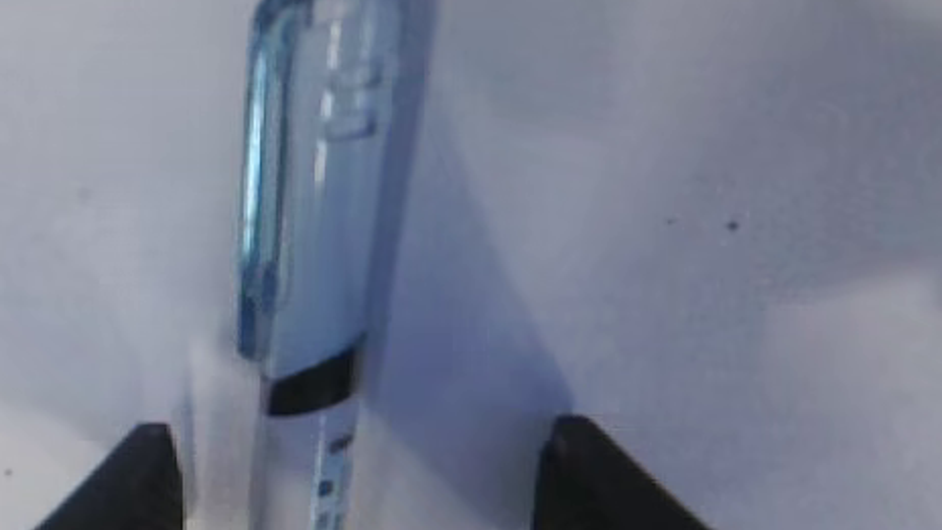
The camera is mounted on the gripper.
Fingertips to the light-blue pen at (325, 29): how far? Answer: 51 mm
